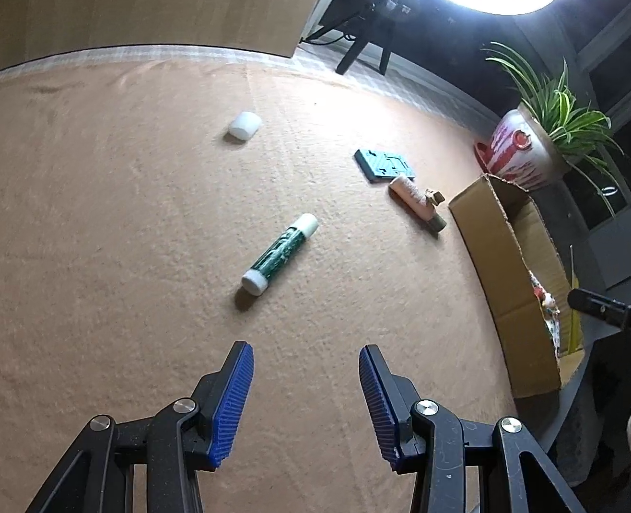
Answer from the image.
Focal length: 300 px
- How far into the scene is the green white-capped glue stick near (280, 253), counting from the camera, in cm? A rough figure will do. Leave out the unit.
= 19
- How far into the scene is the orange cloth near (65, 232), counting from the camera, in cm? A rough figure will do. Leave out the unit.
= 14
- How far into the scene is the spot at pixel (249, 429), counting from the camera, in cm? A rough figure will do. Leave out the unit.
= 15
